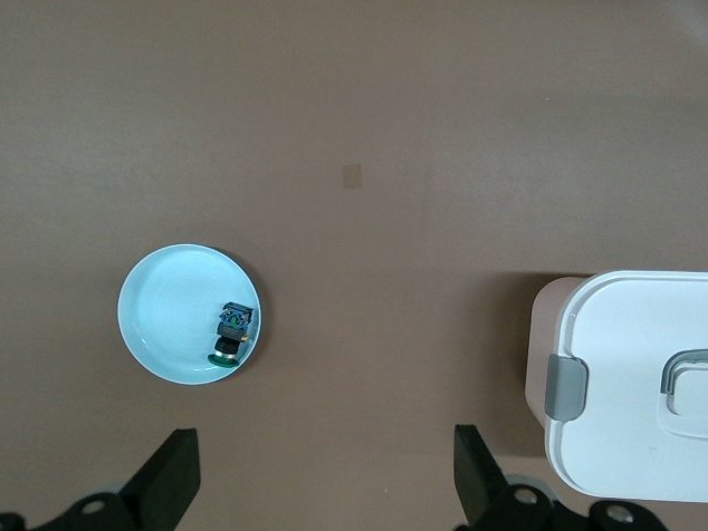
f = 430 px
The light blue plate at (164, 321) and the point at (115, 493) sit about 20 inches from each other.
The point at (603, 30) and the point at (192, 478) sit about 26 inches from each other.
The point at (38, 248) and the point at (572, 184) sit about 28 inches from each other.
